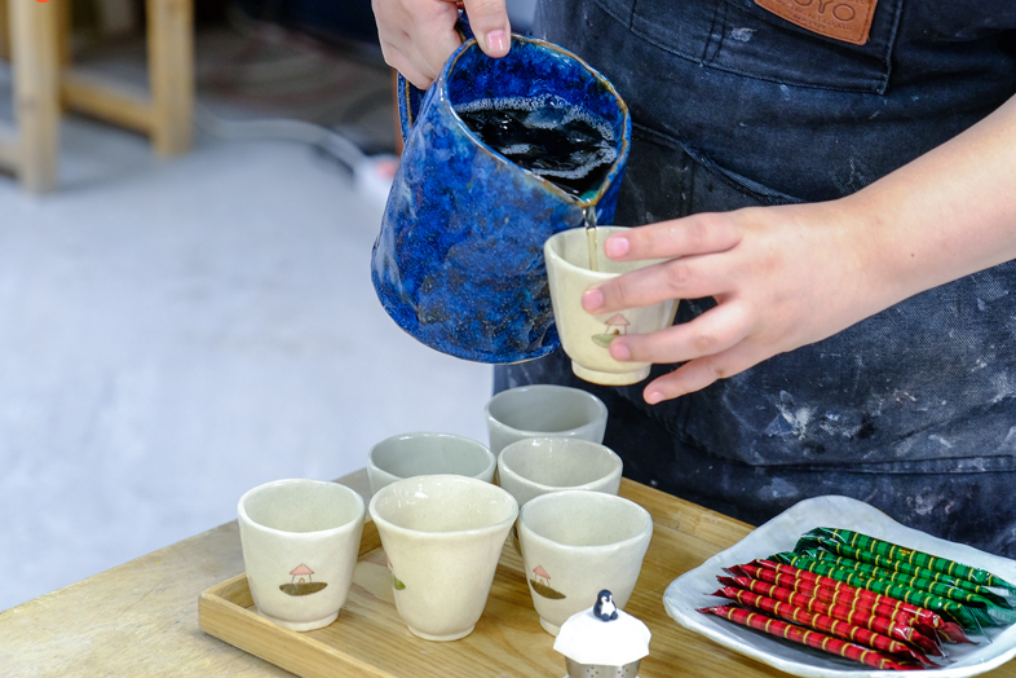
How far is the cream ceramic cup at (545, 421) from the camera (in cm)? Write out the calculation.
Edges: (486, 424), (606, 408)
Actual size ≈ 7.8 cm
Size in the image = √((606 - 486)² + (424 - 408)²) = 121 px
Focal length ≈ 2840 px
Depth = focal length × actual size / size in the image = 2840 × 7.8 / 121 = 183.1 cm
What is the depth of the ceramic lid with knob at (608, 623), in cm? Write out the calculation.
Edges: (567, 665), (628, 614)
Actual size ≈ 4.3 cm
Size in the image = √((628 - 567)² + (665 - 614)²) = 80 px
Depth = focal length × actual size / size in the image = 2840 × 4.3 / 80 = 152.7 cm
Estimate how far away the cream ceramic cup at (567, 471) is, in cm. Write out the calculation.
Edges: (498, 475), (621, 460)
Actual size ≈ 7.7 cm
Size in the image = √((621 - 498)² + (475 - 460)²) = 124 px
Depth = focal length × actual size / size in the image = 2840 × 7.7 / 124 = 176.4 cm
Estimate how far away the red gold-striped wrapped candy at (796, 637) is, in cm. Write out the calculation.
Edges: (710, 607), (909, 669)
Actual size ≈ 11.9 cm
Size in the image = √((909 - 710)² + (669 - 607)²) = 208 px
Depth = focal length × actual size / size in the image = 2840 × 11.9 / 208 = 162.5 cm
